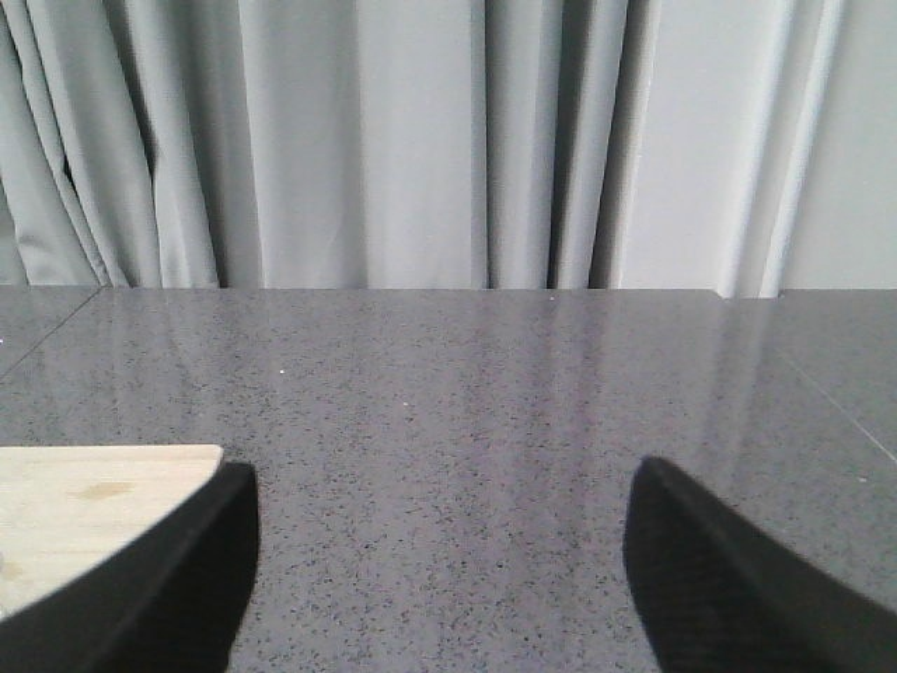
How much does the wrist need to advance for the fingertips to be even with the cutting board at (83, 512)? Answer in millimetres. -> approximately 234 millimetres
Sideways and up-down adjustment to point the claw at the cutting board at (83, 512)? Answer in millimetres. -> left: 207 millimetres, down: 168 millimetres
